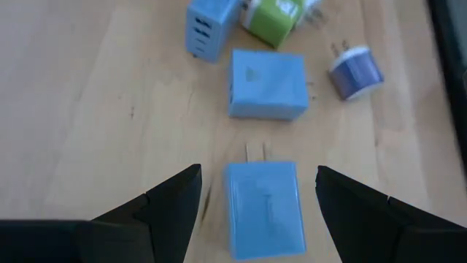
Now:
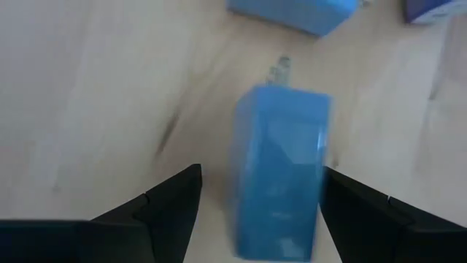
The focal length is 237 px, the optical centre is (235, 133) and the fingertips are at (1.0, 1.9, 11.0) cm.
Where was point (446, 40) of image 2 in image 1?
[372, 106]
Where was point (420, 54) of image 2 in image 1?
[359, 117]
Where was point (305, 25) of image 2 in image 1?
[280, 116]
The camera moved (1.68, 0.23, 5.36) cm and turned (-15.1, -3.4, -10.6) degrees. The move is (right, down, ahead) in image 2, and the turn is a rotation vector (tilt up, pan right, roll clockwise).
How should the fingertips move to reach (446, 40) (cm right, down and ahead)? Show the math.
Match in image 1: (372, 106)
Lens distortion: small
Without the rotation = (372, 106) rotated by (15.1, 3.4, 10.6) degrees = (409, 68)
Parallax in x = 409 − 446 = -37 px
Pixels from centre = 409 − 235 = 174 px
Depth = (focal length × move right − pixels from centre × move ahead) / parallax = (237 × 1.68 − 174 × 5.36) / (-37) = (398.16 − 932.64) / (-37) = -534.48 / (-37) = 14.4 cm
Right of the camera ≈ 13.0 cm
Down from the camera ≈ -5.8 cm
Offset = (right, down, depth) − fingertips = (13.0, -5.8, 14.4) − (1.0, 1.9, 11.0) = (12.0, -7.7, 3.4) cm
If I closed now, would that point be between the fingertips? no
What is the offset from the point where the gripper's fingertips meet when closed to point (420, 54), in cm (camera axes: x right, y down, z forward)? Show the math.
Match in image 1: (359, 117)
Lens distortion: small
Without the rotation = (359, 117) rotated by (15.1, 3.4, 10.6) degrees = (390, 77)
Parallax in x = 390 − 420 = -30 px
Pixels from centre = 390 − 235 = 155 px
Depth = (focal length × move right − pixels from centre × move ahead) / parallax = (237 × 1.68 − 155 × 5.36) / (-30) = (398.16 − 830.8) / (-30) = -432.64 / (-30) = 14.4 cm
Right of the camera ≈ 11.4 cm
Down from the camera ≈ -4.9 cm
Offset = (right, down, depth) − fingertips = (11.4, -4.9, 14.4) − (1.0, 1.9, 11.0) = (10.4, -6.8, 3.4) cm
If I closed now, would that point be between the fingertips? no
